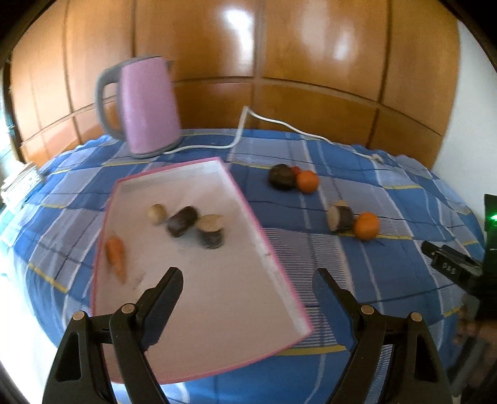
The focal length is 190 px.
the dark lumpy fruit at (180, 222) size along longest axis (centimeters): 4.2
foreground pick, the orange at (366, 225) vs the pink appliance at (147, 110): orange
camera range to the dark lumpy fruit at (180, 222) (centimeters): 20.5
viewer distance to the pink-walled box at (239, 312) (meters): 0.166
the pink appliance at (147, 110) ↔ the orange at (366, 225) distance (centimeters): 46.5
